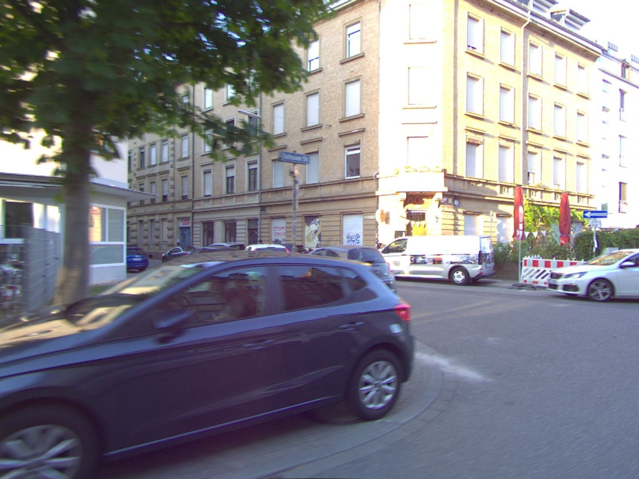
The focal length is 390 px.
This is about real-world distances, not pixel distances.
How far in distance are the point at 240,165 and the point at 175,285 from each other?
27.4 m

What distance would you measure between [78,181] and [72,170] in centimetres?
13

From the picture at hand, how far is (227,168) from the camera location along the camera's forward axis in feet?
99.2

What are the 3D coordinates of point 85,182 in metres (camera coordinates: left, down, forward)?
(2.59, -0.61, 4.34)

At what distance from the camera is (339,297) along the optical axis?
11.2 feet

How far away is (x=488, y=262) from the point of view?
15.5 meters

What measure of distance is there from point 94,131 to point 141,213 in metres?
36.9

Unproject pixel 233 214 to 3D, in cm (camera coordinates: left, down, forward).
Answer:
(642, -176, 2949)

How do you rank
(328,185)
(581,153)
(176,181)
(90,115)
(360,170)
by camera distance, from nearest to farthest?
(90,115), (360,170), (328,185), (581,153), (176,181)

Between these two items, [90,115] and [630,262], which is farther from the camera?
[630,262]

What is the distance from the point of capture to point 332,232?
2376 cm

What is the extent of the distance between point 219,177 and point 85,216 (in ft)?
89.4

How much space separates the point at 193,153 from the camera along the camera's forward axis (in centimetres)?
3291

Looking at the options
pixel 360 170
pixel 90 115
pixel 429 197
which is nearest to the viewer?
pixel 90 115

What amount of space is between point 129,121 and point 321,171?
66.3 feet

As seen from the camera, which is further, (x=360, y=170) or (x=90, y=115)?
(x=360, y=170)

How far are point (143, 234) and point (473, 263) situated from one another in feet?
106

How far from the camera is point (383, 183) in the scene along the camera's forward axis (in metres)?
21.5

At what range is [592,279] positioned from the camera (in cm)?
1082

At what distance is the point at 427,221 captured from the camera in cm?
2108

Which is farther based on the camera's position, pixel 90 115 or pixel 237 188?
pixel 237 188

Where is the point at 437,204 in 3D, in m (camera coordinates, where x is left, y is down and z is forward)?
(-6.26, -1.79, 21.02)

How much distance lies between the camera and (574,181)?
28.5 m
